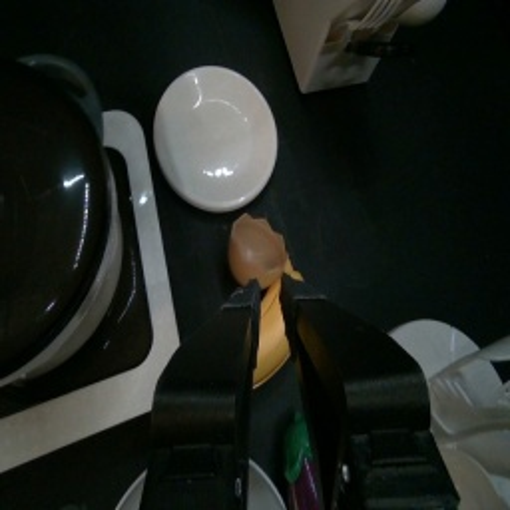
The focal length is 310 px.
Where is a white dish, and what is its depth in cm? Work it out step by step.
Pixel: (216, 142)
Edge pixels: (154, 139), (275, 139)
Size in pixels = 275 − 154 = 121 px
Actual size ≈ 9.7 cm
Distance = focal length × actual size / size in pixels = 310 × 9.7 / 121 = 24.9 cm
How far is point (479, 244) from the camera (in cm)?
28.7
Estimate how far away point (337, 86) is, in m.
0.300
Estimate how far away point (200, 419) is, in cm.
7.0
